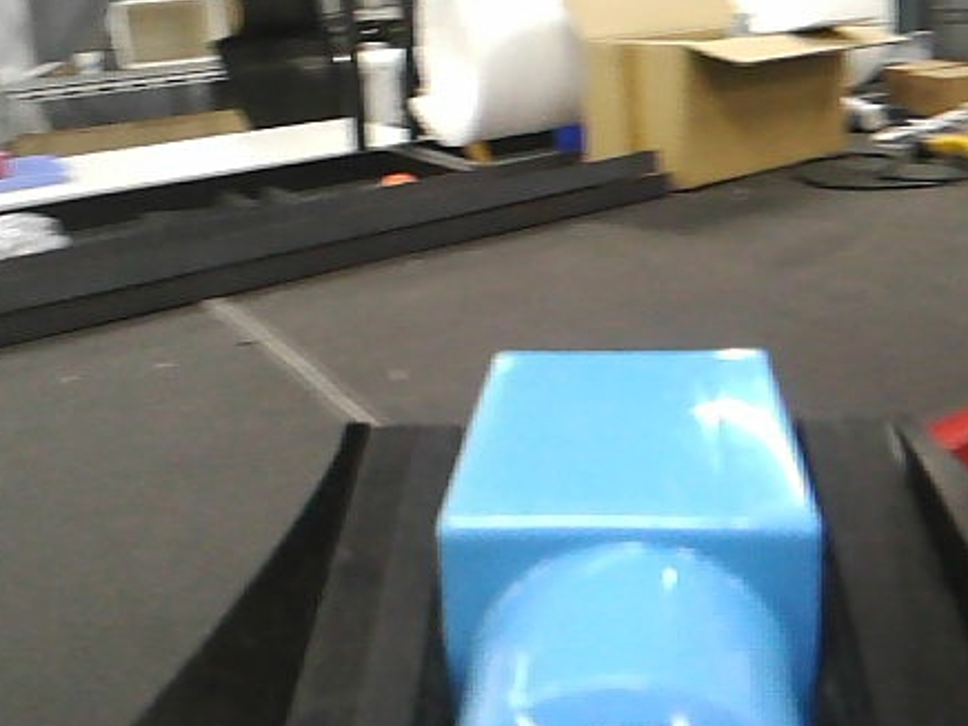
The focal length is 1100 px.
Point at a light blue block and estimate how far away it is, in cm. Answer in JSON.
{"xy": [631, 522], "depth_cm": 9.0}
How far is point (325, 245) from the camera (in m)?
1.511
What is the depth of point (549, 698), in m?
0.078
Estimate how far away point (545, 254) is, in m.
1.543
